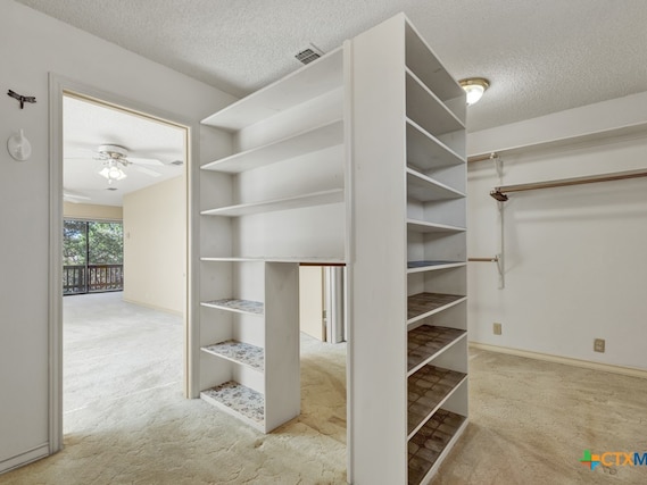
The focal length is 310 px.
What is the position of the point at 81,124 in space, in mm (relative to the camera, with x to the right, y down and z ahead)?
(-2489, -1215, 3175)

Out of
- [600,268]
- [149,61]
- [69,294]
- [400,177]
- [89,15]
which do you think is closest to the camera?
[400,177]

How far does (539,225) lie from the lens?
329cm

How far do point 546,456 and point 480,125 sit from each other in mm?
3096

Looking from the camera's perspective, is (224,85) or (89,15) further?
(224,85)

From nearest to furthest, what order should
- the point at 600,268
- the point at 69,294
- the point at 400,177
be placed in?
the point at 400,177, the point at 600,268, the point at 69,294

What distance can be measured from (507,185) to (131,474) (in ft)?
12.8

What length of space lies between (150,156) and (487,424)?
484cm

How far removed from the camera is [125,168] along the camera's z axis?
4854 mm

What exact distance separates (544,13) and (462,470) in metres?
2.59

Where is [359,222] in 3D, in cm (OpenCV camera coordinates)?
(18, -10, 152)

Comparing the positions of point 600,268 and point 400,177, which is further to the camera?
point 600,268

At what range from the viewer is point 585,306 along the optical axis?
3069 mm

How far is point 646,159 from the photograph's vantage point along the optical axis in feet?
9.21

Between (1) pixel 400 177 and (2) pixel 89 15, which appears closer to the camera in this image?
(1) pixel 400 177

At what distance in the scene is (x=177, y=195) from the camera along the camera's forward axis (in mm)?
5768

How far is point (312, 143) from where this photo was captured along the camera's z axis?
6.60 feet

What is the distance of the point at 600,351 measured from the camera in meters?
2.99

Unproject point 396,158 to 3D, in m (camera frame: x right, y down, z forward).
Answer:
(0.32, -0.37, 1.40)

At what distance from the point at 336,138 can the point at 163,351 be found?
322 cm

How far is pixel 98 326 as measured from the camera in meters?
4.80

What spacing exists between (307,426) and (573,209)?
3166 millimetres

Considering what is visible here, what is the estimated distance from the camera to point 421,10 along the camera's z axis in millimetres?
1795
